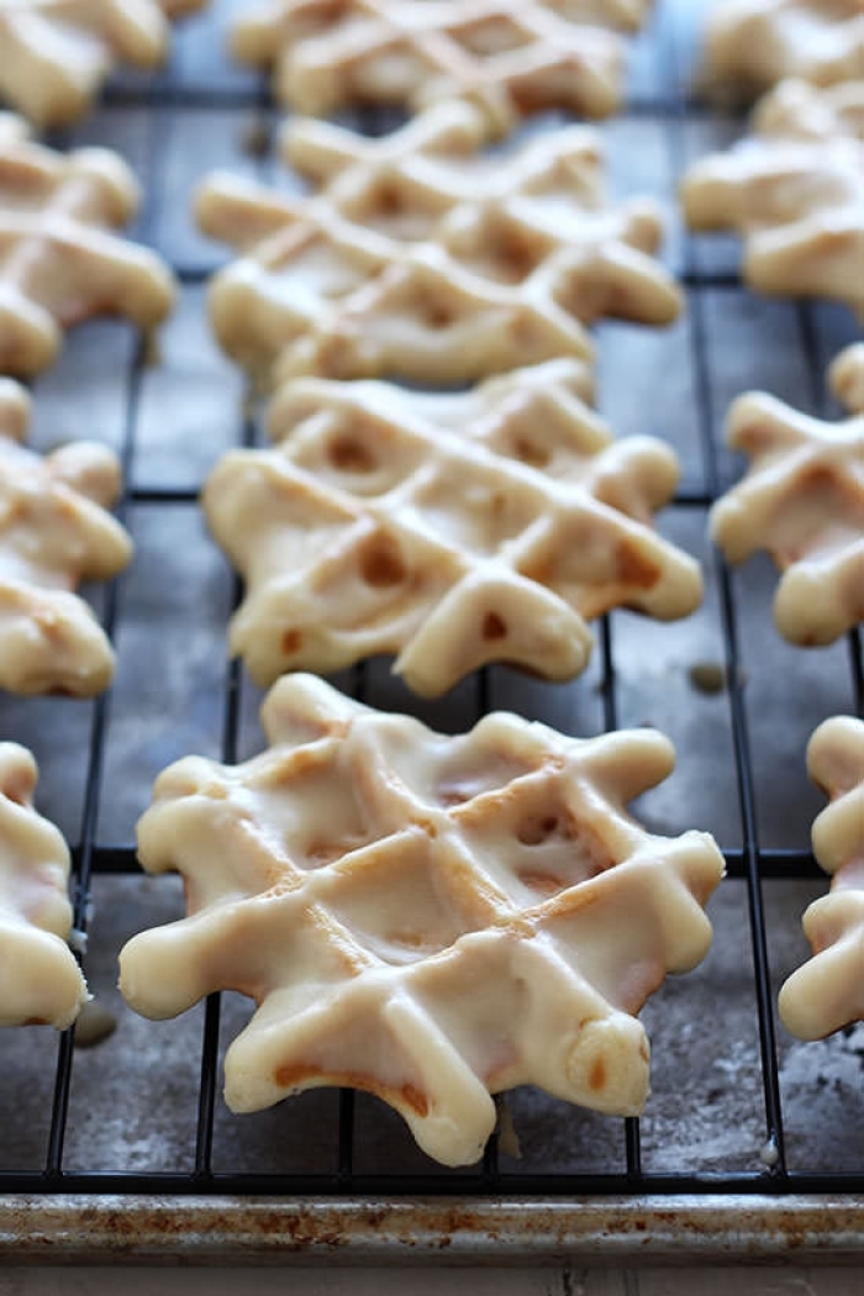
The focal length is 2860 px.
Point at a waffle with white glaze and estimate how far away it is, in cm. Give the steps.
Location: (421, 909)
Opposite edges: (147, 867), (706, 934)
Span in pixels = sqrt((706 - 147)**2 + (934 - 867)**2) = 563 px
Real span ~ 7.8 cm
Distance = focal length * real span / span in pixels = 2860 * 7.8 / 563 = 39.6 cm
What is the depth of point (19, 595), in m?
0.434
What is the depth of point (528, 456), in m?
0.467
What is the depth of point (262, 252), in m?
0.498
